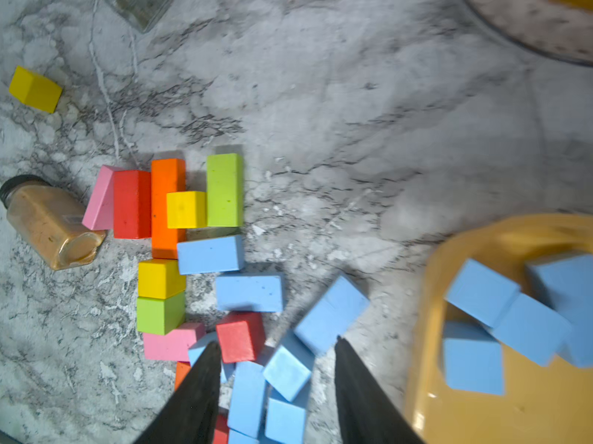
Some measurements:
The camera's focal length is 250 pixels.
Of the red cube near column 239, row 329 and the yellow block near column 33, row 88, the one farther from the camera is the yellow block.
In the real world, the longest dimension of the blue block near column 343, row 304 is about 6.1 centimeters.
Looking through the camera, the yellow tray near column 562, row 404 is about 16.3 centimeters away.
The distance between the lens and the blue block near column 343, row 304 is 19.3 centimeters.
